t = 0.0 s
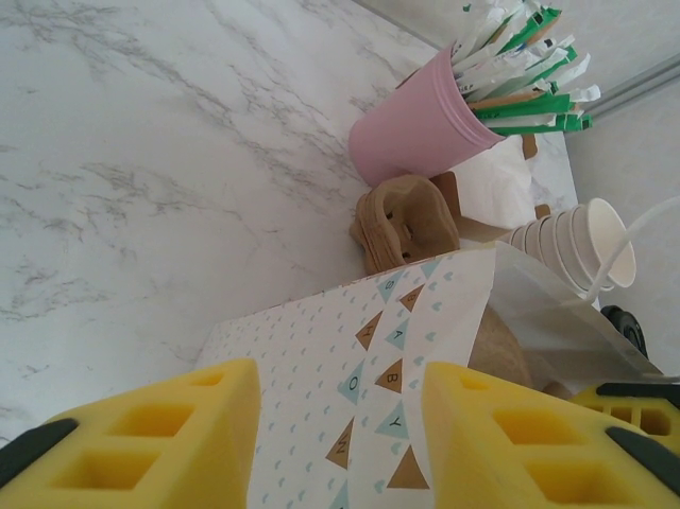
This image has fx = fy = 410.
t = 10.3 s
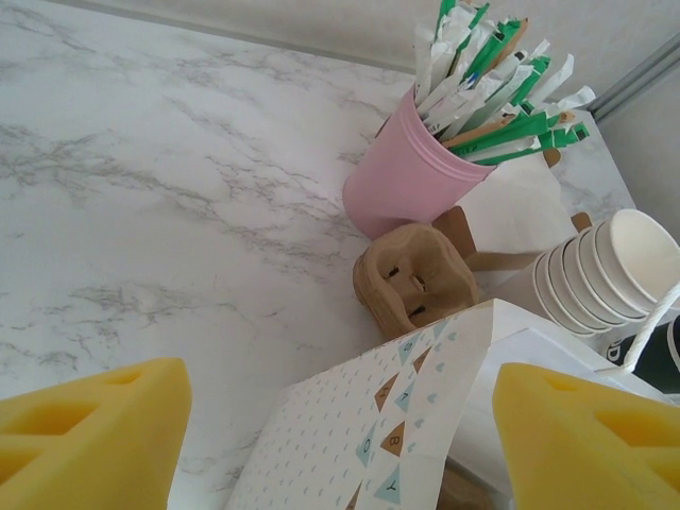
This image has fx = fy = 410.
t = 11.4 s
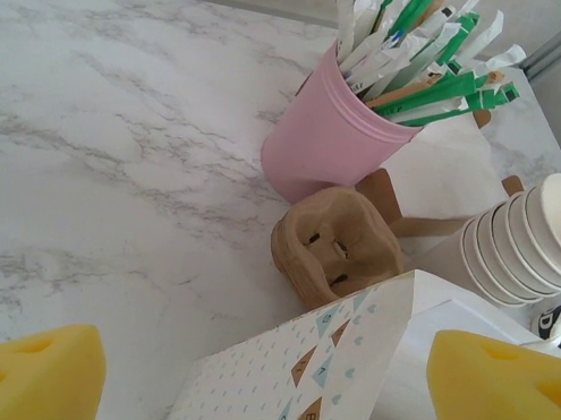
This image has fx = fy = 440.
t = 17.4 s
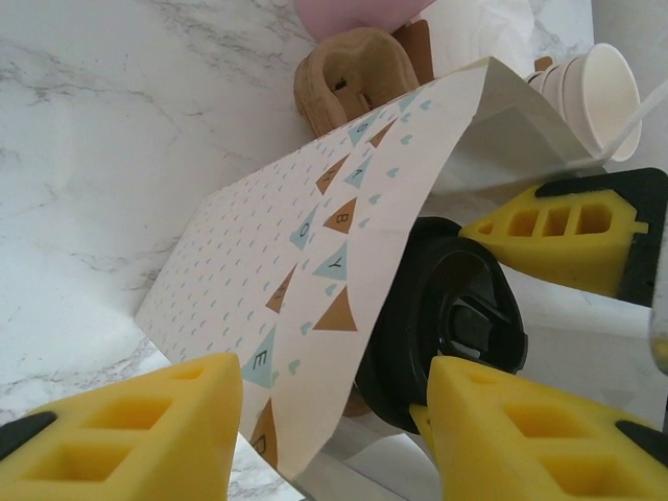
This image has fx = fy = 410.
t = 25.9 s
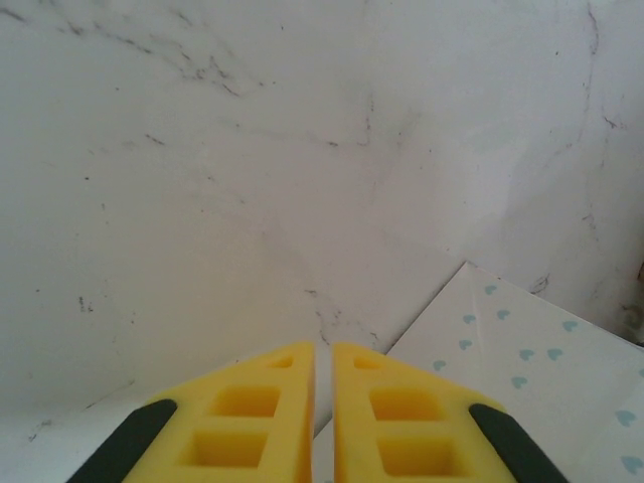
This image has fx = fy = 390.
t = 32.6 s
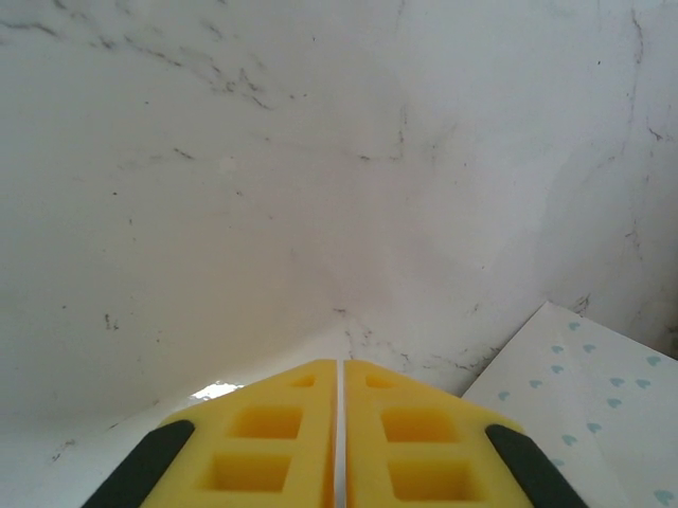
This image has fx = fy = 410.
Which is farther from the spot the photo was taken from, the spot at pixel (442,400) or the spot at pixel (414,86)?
The spot at pixel (414,86) is the farther one.
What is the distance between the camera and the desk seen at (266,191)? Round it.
Depth: 0.08 meters.
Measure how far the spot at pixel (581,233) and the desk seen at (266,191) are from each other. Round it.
Around 0.12 meters, point to point.
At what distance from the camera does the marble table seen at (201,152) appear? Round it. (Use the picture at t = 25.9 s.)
It's 0.08 meters away.
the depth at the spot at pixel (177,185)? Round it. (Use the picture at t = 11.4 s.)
Close to 0.43 meters.
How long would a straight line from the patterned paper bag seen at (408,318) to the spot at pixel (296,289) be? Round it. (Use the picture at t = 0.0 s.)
Just about 0.25 meters.
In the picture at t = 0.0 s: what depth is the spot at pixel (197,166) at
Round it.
Approximately 0.38 meters.
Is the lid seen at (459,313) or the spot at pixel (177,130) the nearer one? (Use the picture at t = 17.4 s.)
The lid seen at (459,313), by the look of it.
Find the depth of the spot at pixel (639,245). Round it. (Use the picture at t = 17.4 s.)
0.12 meters, roughly.
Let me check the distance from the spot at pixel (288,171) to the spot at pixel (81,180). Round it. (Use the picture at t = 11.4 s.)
Around 0.20 meters.
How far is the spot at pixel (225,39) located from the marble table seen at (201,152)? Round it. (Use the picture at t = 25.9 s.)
It's about 0.02 meters.
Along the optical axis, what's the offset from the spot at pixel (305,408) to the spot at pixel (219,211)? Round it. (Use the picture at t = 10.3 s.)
Roughly 0.14 meters.
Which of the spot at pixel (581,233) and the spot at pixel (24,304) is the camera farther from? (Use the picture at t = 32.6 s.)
I'd go with the spot at pixel (581,233).
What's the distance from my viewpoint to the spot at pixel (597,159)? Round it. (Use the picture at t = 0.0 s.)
I'd estimate 0.85 meters.
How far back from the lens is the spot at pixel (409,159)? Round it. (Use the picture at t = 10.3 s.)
Approximately 0.37 meters.
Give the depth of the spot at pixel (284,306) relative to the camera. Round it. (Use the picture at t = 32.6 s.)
Around 0.10 meters.
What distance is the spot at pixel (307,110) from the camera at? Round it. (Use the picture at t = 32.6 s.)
The camera is 0.08 meters from the spot at pixel (307,110).
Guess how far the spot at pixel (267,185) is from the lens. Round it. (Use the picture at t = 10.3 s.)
Depth: 0.45 meters.
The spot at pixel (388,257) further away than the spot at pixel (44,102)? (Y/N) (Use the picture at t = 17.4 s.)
N
